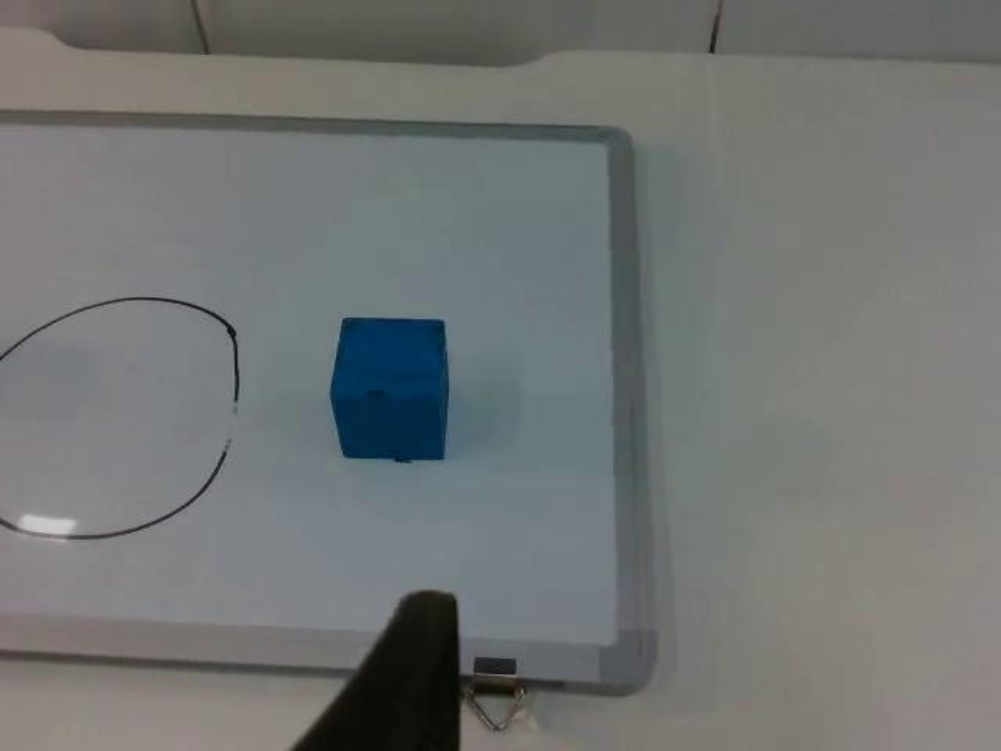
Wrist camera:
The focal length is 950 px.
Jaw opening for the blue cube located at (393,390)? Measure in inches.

2.1

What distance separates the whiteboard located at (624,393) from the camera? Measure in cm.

49.3

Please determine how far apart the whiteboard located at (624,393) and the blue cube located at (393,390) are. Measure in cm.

13.1

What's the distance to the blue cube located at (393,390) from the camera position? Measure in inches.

16.7

